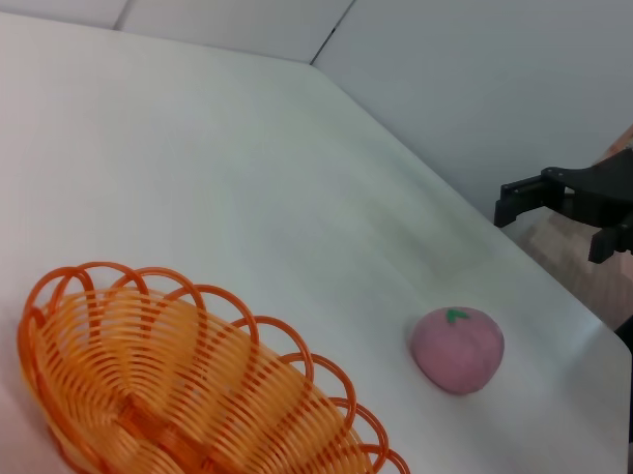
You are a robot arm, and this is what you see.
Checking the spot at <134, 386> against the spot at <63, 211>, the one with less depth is the spot at <134, 386>.
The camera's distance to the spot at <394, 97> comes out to 33.0 inches.
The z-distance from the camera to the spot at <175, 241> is 14.4 inches.
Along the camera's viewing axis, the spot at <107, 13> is 20.7 inches out.
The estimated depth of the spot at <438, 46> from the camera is 31.3 inches.
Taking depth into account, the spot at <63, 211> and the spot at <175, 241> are 2.5 inches apart.
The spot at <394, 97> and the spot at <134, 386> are 25.7 inches apart.
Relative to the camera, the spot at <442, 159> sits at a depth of 32.7 inches.
